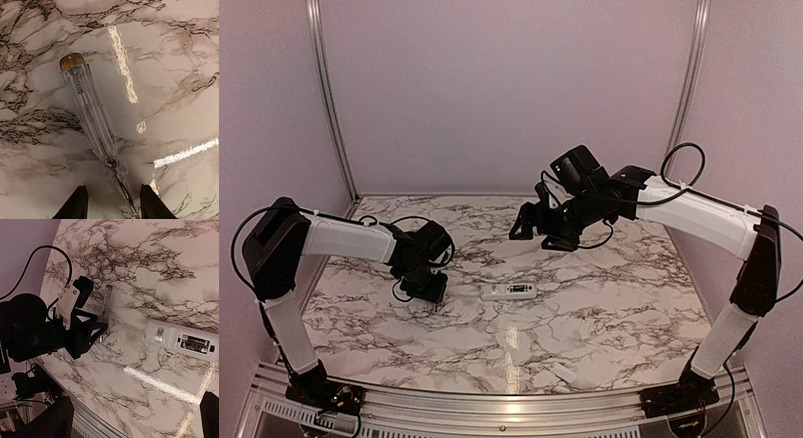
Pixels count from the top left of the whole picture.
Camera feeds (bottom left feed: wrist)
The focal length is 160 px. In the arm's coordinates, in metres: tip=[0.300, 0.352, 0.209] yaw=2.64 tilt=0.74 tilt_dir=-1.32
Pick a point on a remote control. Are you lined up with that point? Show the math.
Remote control: pixel (183, 340)
Going straight down, the gripper lands at: (196, 358)
Gap right in the picture ≈ -0.020 m
Gap up in the picture ≈ 0.030 m
Picture right, in the arm's axes = (cos(yaw), sin(yaw)) = (cos(2.64), sin(2.64)) = (-0.877, 0.481)
Picture up, in the arm's axes = (-sin(yaw), cos(yaw)) = (-0.481, -0.877)
Move = gap right · picture right + gap up · picture up = -0.020 · (-0.877, 0.481) + 0.030 · (-0.481, -0.877) = (0.003, -0.036) m
Goal = tip + move = (0.300, 0.352) + (0.003, -0.036) = (0.303, 0.316) m
Distance to move = √(0.003² + (-0.036)²) = 0.036 m
Lined up (within 0.02 m)? 0.036 ≥ 0.02, so no
